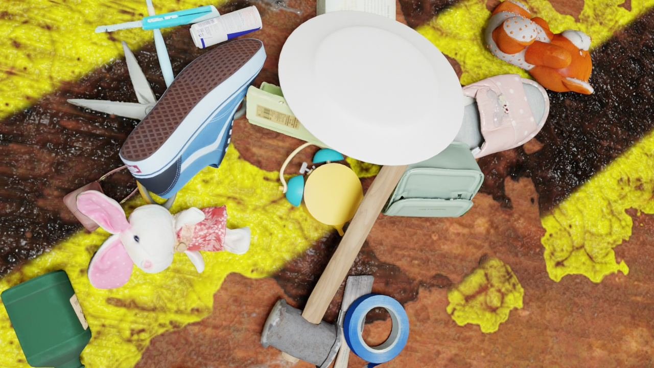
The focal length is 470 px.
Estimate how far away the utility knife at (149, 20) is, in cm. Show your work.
Edge pixels: (95, 32), (217, 10)
Real size across the view ≈ 16.4 cm
Apparent size = √((217 - 95)² + (32 - 10)²) = 124 px
Distance = focal length × real size / apparent size = 470 × 16.4 / 124 = 62.2 cm
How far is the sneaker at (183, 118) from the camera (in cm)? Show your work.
Edge pixels: (261, 41), (143, 186)
Real size across the view ≈ 23.7 cm
Apparent size = √((261 - 143)² + (186 - 41)²) = 187 px
Distance = focal length × real size / apparent size = 470 × 23.7 / 187 = 59.6 cm
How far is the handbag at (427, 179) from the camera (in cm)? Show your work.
Edge pixels: (383, 213), (477, 164)
Real size across the view ≈ 14.7 cm
Apparent size = √((477 - 383)² + (213 - 164)²) = 106 px
Distance = focal length × real size / apparent size = 470 × 14.7 / 106 = 65.2 cm
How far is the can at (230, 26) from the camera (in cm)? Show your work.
Edge pixels: (192, 38), (260, 15)
Real size across the view ≈ 9.9 cm
Apparent size = √((260 - 192)² + (38 - 15)²) = 72 px
Distance = focal length × real size / apparent size = 470 × 9.9 / 72 = 64.6 cm
